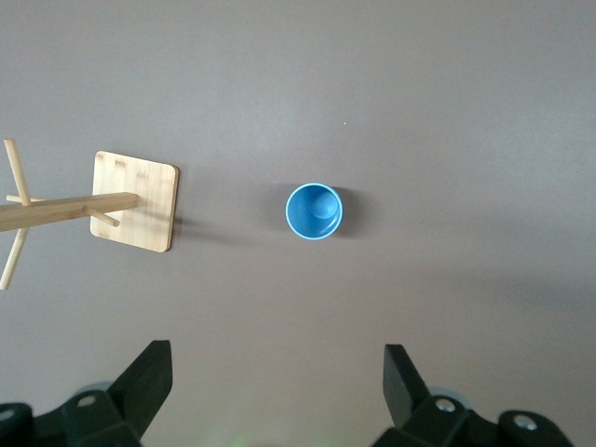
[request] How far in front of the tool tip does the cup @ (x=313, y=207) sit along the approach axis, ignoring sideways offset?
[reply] 443 millimeters
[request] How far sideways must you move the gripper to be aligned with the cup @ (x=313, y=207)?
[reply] Right 30 millimeters
